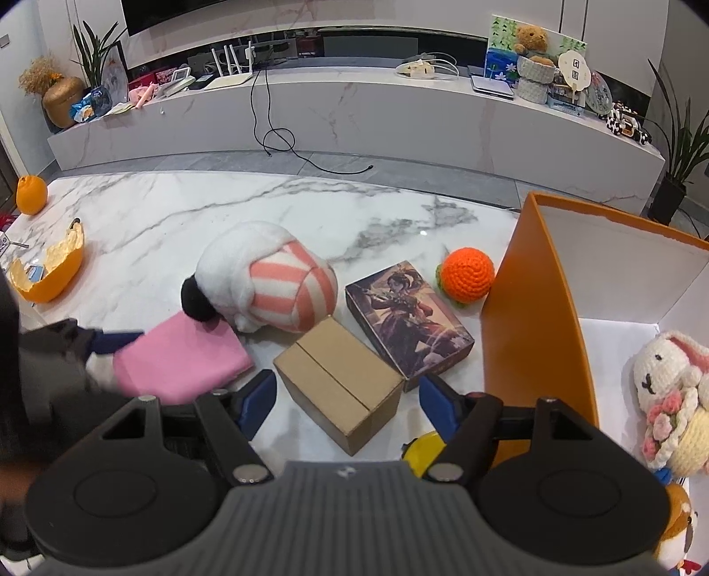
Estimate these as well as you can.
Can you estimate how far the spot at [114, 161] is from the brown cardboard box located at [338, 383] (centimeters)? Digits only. 194.5
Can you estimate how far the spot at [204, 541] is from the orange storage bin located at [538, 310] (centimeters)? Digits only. 15.7
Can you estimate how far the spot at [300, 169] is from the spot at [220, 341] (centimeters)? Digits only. 102.8
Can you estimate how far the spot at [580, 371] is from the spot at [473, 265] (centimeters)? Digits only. 13.5
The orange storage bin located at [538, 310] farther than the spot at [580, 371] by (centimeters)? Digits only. 4.4
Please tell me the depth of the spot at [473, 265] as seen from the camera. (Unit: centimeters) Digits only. 22.3
